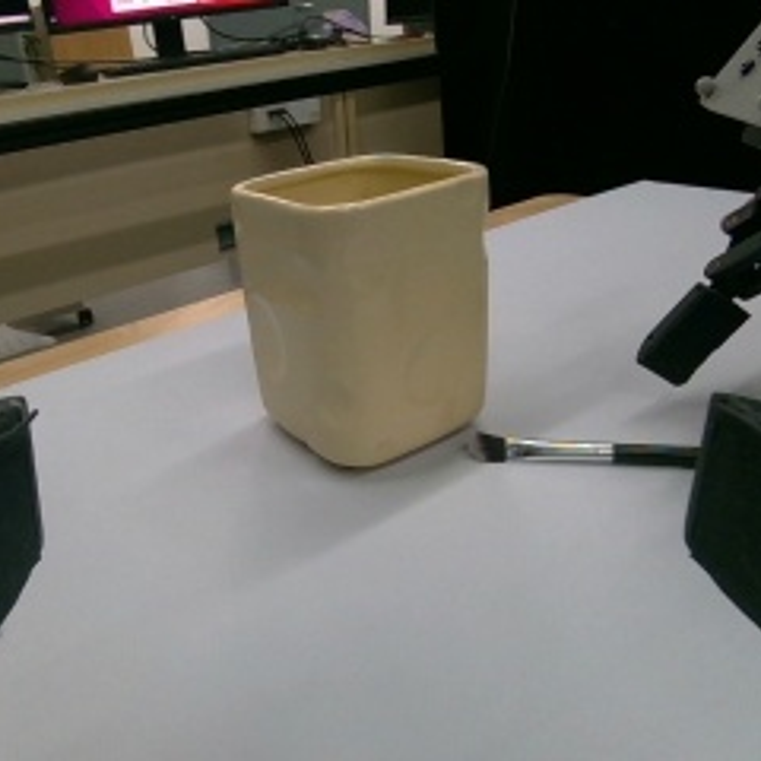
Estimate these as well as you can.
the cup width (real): 10cm
